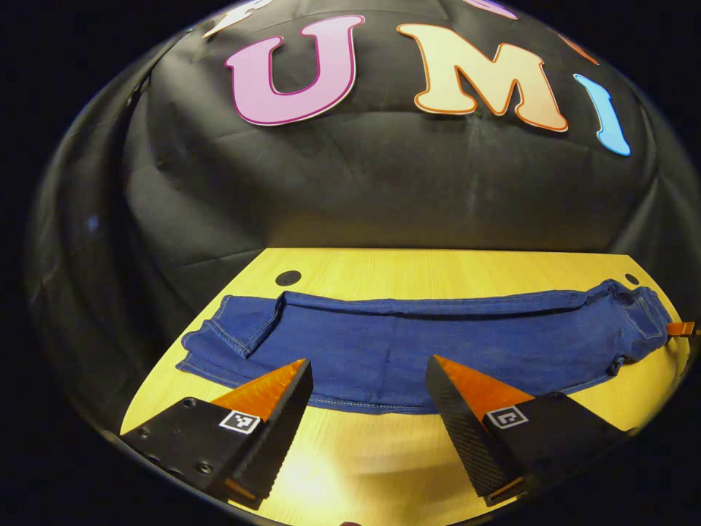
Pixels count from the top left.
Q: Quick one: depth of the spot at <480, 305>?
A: 11.4 inches
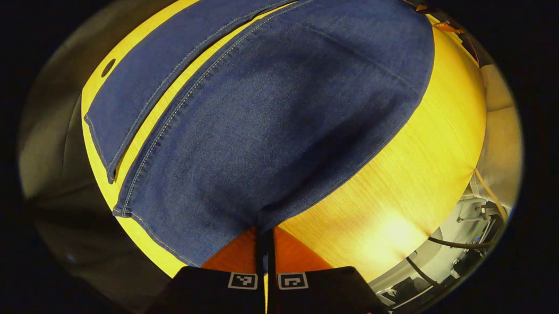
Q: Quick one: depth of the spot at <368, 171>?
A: 4.2 inches
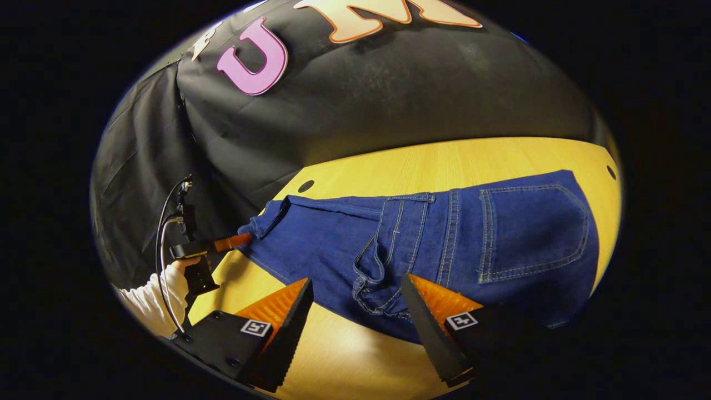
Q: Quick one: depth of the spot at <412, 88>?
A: 11.2 inches
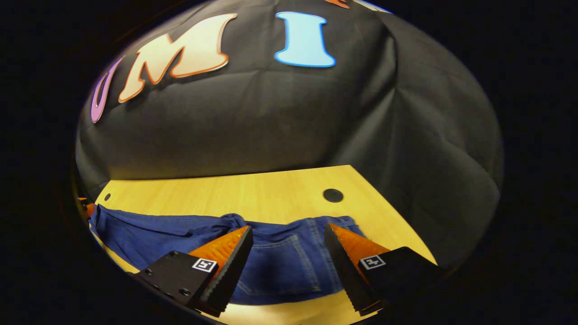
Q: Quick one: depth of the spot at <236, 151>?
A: 15.4 inches
